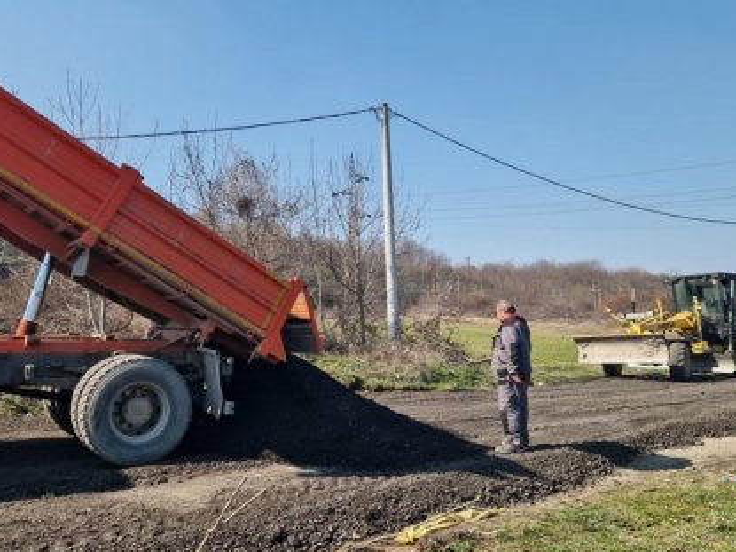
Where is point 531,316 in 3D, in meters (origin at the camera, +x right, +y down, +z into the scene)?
(10.81, 2.71, 54.64)

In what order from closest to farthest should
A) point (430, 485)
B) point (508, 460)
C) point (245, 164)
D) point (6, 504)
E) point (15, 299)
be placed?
1. point (6, 504)
2. point (430, 485)
3. point (508, 460)
4. point (15, 299)
5. point (245, 164)

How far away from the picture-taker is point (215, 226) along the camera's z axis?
65.3ft

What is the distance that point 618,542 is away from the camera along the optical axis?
544 cm

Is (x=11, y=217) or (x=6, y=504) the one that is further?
(x=11, y=217)

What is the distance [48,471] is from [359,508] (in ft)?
8.43

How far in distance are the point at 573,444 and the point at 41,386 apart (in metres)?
5.45

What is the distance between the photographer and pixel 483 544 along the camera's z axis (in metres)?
5.33

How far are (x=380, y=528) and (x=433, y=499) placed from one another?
2.55 ft

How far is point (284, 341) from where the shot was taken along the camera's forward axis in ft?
26.4

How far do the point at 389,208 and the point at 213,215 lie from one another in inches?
169

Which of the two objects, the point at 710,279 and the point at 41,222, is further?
the point at 710,279

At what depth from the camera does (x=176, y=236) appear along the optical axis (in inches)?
275

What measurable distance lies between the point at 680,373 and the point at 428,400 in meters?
8.15

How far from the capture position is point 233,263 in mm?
7255

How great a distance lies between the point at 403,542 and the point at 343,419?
2.82 metres

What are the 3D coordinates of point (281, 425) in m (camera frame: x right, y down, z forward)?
(-0.85, 1.45, 7.87)

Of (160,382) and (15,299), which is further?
(15,299)

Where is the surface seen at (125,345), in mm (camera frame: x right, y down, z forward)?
(-2218, 631, 7316)

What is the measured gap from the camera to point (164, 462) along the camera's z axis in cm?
691

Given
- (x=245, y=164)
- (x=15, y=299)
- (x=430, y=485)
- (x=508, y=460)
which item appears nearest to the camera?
(x=430, y=485)

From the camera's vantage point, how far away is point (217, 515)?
5.43 metres

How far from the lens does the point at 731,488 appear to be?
7.12 m
